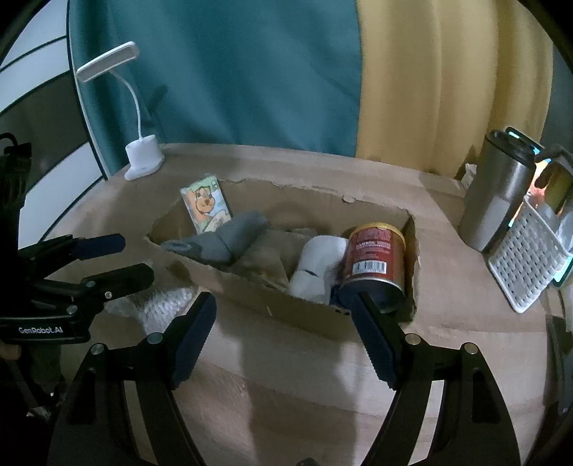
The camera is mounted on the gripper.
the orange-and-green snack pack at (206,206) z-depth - 25 cm
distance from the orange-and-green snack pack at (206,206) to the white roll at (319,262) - 14 cm
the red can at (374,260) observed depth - 16 cm
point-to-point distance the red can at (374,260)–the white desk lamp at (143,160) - 55 cm
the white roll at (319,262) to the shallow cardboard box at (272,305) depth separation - 3 cm
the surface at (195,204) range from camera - 24 cm
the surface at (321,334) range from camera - 19 cm
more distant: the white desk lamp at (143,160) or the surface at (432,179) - the white desk lamp at (143,160)
